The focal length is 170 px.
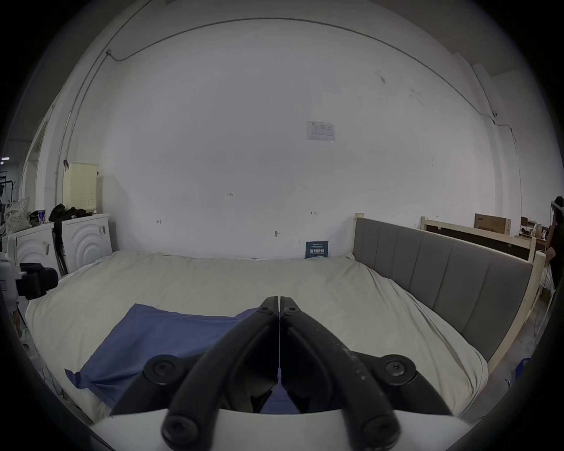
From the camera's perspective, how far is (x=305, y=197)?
1198mm

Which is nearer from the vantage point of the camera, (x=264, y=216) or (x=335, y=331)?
(x=335, y=331)

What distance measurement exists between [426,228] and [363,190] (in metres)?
0.83

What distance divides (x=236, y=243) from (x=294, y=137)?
2.974 feet

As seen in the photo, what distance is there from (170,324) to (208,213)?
882 mm

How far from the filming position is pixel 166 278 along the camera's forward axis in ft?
2.38

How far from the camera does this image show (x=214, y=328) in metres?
0.45

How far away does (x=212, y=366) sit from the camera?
4.2 cm

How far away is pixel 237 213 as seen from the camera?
1.18 metres

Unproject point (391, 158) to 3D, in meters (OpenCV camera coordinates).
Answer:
(0.968, -0.600, 1.190)

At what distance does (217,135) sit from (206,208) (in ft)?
1.84

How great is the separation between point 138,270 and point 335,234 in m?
1.40

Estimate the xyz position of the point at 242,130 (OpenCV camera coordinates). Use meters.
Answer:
(-0.299, -0.719, 1.098)

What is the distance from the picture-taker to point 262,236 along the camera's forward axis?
1.22m

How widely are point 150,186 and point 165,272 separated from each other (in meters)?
0.81

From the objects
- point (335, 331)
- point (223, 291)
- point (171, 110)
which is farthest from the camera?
point (171, 110)

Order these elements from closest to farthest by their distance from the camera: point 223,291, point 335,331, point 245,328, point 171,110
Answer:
point 245,328 < point 335,331 < point 223,291 < point 171,110

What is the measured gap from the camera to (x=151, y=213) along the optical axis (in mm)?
1135

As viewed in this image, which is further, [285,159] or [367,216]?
[367,216]

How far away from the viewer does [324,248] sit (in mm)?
1256

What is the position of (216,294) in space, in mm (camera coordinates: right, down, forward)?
(-285, 301, 657)

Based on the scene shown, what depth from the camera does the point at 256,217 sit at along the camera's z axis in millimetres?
1196

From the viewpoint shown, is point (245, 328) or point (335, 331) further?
point (335, 331)
